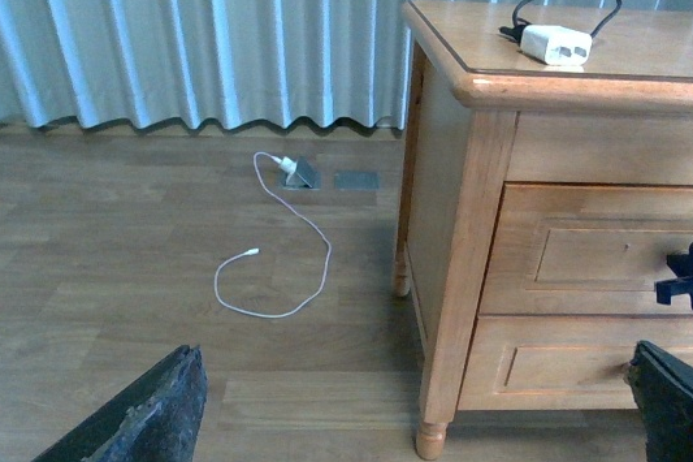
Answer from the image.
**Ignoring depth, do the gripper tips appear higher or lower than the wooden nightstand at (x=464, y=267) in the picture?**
Lower.

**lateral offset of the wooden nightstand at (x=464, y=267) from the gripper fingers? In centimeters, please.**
Right by 9.4 cm.

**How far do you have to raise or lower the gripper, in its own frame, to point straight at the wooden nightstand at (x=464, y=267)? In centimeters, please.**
Down by 18.5 cm.

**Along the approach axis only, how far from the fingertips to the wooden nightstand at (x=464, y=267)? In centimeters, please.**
Roughly 35.3 cm.

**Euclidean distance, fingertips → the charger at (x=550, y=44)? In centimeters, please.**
Roughly 38.6 cm.

